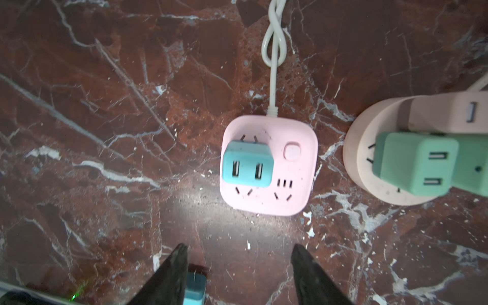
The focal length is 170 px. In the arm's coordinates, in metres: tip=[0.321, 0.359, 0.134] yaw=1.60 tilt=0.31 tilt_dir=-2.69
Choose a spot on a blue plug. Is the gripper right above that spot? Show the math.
Blue plug: pixel (246, 168)
Going straight down, the gripper lands at: (247, 186)
Gap right in the image ~ 0.003 m
Gap up in the image ~ 0.032 m
Image right, in the arm's axes = (cos(yaw), sin(yaw)) = (cos(1.60), sin(1.60)) = (-0.029, 1.000)
Image up, in the arm's axes = (-sin(yaw), cos(yaw)) = (-1.000, -0.029)
Move = gap right * image right + gap up * image up = 0.003 * (-0.029, 1.000) + 0.032 * (-1.000, -0.029) = (-0.032, 0.002) m
Target = tip + move = (0.321, 0.359) + (-0.032, 0.002) = (0.289, 0.361) m
Length of the move = sqrt((-0.032)**2 + 0.002**2) = 0.032 m
Lined up (within 0.02 m)? 0.032 >= 0.02, so no
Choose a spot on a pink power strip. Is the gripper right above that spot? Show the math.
Pink power strip: pixel (290, 203)
Going straight down, the gripper lands at: (247, 186)
Gap right in the image ~ 0.047 m
Gap up in the image ~ -0.016 m
Image right, in the arm's axes = (cos(yaw), sin(yaw)) = (cos(1.60), sin(1.60)) = (-0.029, 1.000)
Image up, in the arm's axes = (-sin(yaw), cos(yaw)) = (-1.000, -0.029)
Move = gap right * image right + gap up * image up = 0.047 * (-0.029, 1.000) + (-0.016) * (-1.000, -0.029) = (0.015, 0.047) m
Target = tip + move = (0.321, 0.359) + (0.015, 0.047) = (0.336, 0.406) m
Length of the move = sqrt(0.015**2 + 0.047**2) = 0.049 m
Lined up (within 0.02 m)? 0.049 >= 0.02, so no
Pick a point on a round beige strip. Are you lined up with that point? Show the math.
Round beige strip: pixel (360, 147)
Going straight down, the gripper lands at: (247, 186)
Gap right in the image ~ 0.111 m
Gap up in the image ~ 0.042 m
Image right, in the arm's axes = (cos(yaw), sin(yaw)) = (cos(1.60), sin(1.60)) = (-0.029, 1.000)
Image up, in the arm's axes = (-sin(yaw), cos(yaw)) = (-1.000, -0.029)
Move = gap right * image right + gap up * image up = 0.111 * (-0.029, 1.000) + 0.042 * (-1.000, -0.029) = (-0.045, 0.110) m
Target = tip + move = (0.321, 0.359) + (-0.045, 0.110) = (0.276, 0.469) m
Length of the move = sqrt((-0.045)**2 + 0.110**2) = 0.119 m
Lined up (within 0.02 m)? 0.119 >= 0.02, so no
